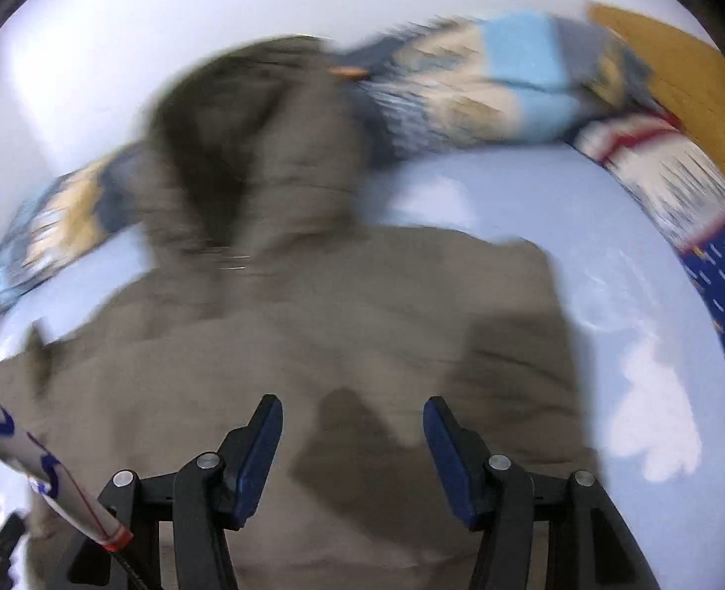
1. Compute the norm of the vector from the spot at pixel 148,185 to the spot at pixel 291,175. [m] Return JSON.
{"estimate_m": 0.150}
2. How far does the spot at pixel 211,178 lie from the point of view of this shot? [m] Return JSON.
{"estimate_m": 0.302}
3. Is the spot at pixel 398,533 further away from the camera than the spot at pixel 235,236? Return JSON.
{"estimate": false}
